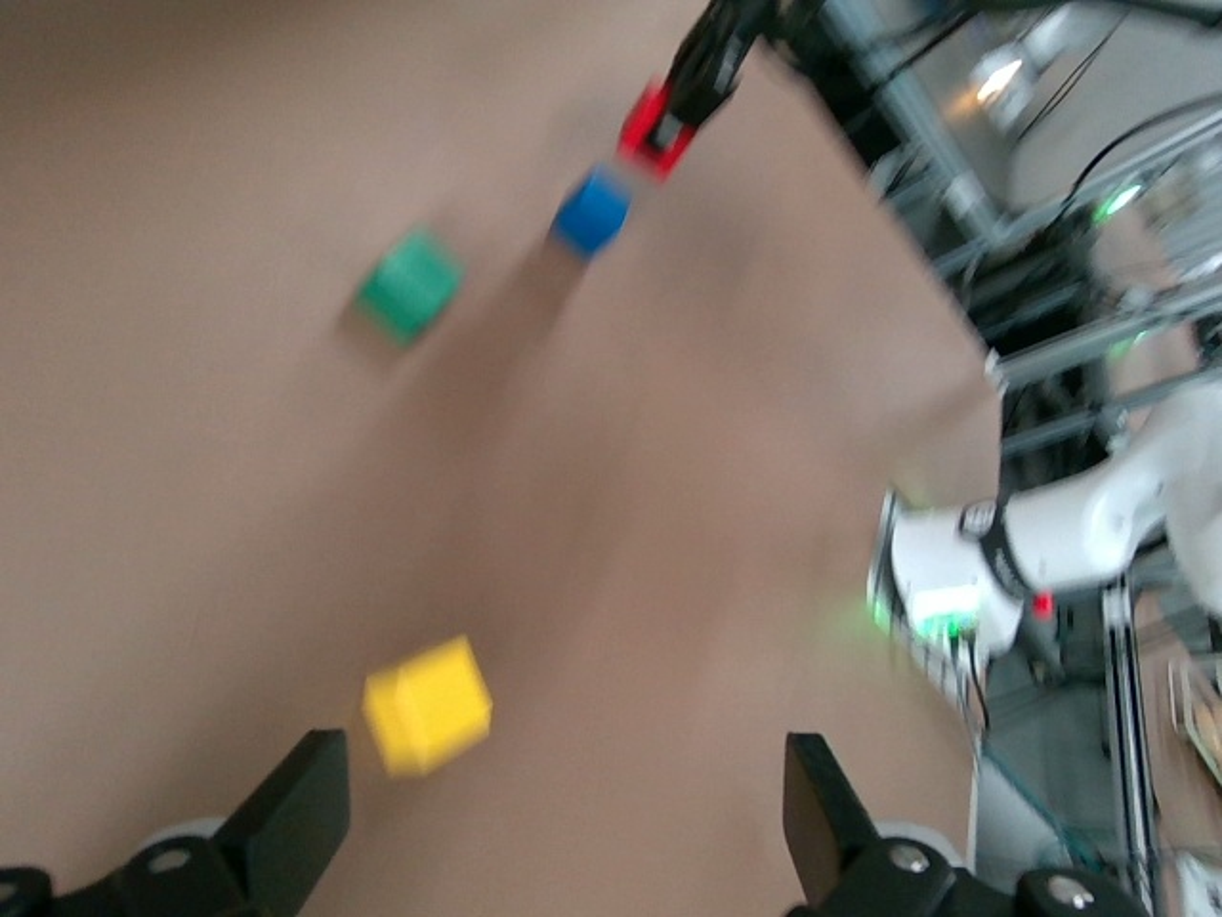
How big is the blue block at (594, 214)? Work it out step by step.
Physical size ≈ 7.5 cm
Edges: (568, 244), (621, 184)
Apparent size = √((621 − 568)² + (244 − 184)²) = 80 px
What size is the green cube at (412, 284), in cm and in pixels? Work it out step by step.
Physical size ≈ 6.9 cm
Edges: (379, 318), (445, 252)
Apparent size = √((445 − 379)² + (318 − 252)²) = 93 px
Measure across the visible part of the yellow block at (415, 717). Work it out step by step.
Physical size ≈ 7.4 cm
Edges: (375, 735), (485, 686)
Apparent size = √((485 − 375)² + (735 − 686)²) = 120 px
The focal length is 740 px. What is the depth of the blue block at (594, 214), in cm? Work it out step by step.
Depth = focal length × physical size ÷ apparent size = 740 × 7.5 ÷ 80 = 69.4 cm
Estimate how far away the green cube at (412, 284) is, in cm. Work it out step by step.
Depth = focal length × physical size ÷ apparent size = 740 × 6.9 ÷ 93 = 54.9 cm
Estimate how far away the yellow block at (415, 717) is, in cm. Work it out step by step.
Depth = focal length × physical size ÷ apparent size = 740 × 7.4 ÷ 120 = 45.6 cm
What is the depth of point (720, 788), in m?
0.625
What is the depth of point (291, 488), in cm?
46.9
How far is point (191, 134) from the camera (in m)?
0.501
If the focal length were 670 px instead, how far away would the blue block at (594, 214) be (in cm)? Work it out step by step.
Depth = focal length × physical size ÷ apparent size = 670 × 7.5 ÷ 80 = 62.8 cm
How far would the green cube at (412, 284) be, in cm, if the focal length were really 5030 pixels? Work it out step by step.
Depth = focal length × physical size ÷ apparent size = 5030 × 6.9 ÷ 93 = 373.2 cm
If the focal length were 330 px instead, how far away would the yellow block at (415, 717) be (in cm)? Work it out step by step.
Depth = focal length × physical size ÷ apparent size = 330 × 7.4 ÷ 120 = 20.4 cm
